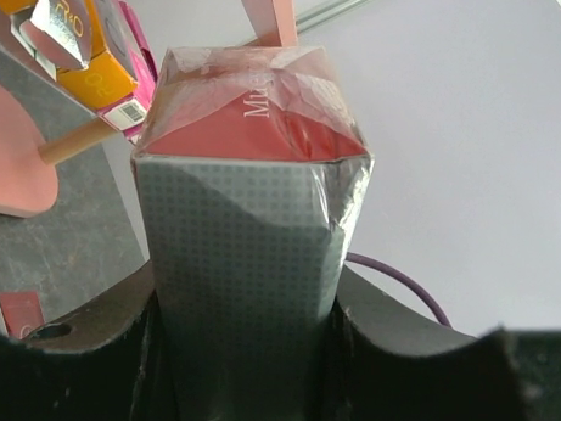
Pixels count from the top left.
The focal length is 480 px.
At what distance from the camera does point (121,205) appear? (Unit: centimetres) It's 88.0 centimetres away.
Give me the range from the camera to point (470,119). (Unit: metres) The camera is 0.897 metres from point (470,119).
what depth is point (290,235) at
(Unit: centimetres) Its depth is about 7.7 centimetres.
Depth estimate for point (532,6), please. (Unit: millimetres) 915 millimetres or so.
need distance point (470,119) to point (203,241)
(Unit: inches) It comes to 36.0 inches.
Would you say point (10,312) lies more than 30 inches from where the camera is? No.
